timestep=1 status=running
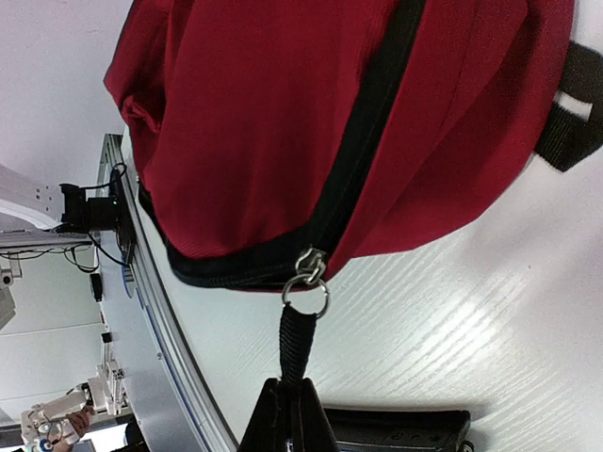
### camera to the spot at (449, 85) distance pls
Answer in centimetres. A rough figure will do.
Roughly 10 cm.

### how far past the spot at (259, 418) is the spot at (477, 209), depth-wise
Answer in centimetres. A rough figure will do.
Roughly 6 cm.

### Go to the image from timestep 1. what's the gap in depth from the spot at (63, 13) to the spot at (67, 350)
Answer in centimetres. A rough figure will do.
Roughly 114 cm.

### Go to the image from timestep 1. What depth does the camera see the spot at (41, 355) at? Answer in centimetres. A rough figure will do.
Roughly 141 cm.

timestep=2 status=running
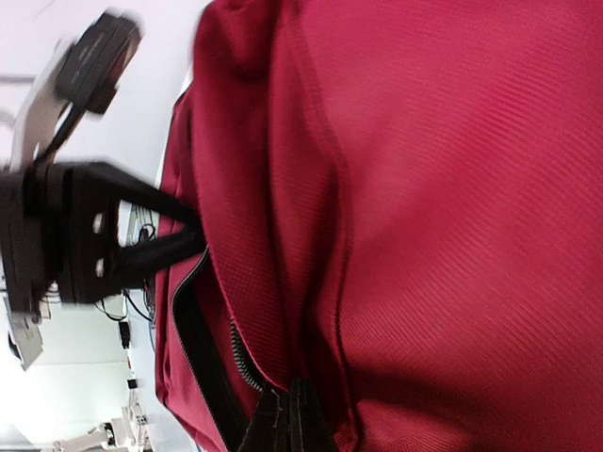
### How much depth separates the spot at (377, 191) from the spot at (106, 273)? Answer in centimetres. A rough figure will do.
Roughly 4 cm.

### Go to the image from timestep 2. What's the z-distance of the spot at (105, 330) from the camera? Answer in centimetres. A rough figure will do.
Roughly 155 cm.

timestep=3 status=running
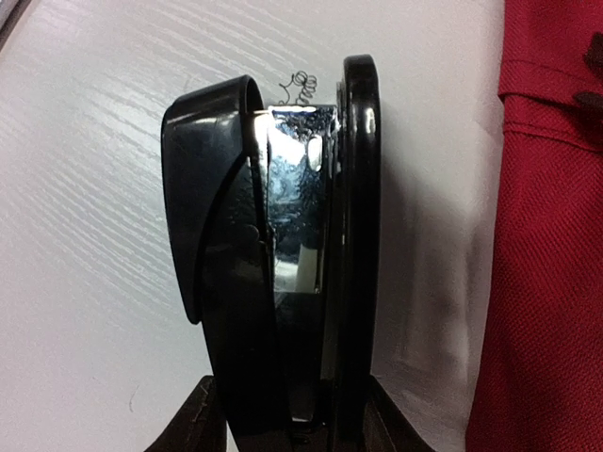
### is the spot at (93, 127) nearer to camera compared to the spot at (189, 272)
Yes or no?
No.

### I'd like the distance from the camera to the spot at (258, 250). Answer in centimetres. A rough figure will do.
Roughly 7 cm.

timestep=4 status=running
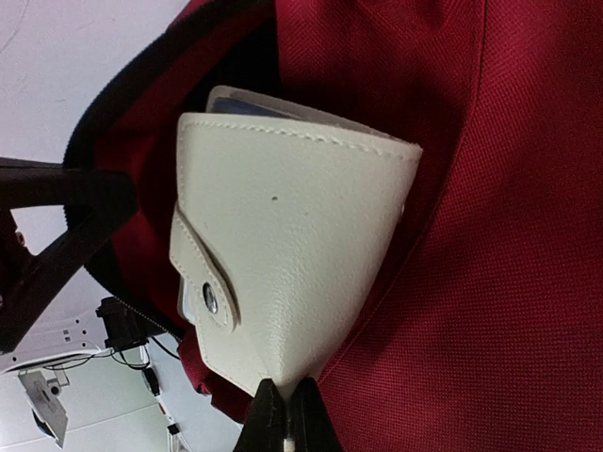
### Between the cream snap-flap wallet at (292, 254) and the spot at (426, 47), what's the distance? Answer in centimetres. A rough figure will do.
Roughly 7 cm.

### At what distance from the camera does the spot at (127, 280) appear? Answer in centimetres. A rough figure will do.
Roughly 12 cm.

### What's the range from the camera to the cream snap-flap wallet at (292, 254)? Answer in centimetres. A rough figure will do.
Roughly 8 cm.

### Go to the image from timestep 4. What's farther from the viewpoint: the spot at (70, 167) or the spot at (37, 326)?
The spot at (37, 326).

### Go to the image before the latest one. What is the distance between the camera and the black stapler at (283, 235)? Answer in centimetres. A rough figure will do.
Roughly 7 cm.

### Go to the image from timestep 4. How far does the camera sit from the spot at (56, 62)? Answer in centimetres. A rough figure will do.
Roughly 35 cm.

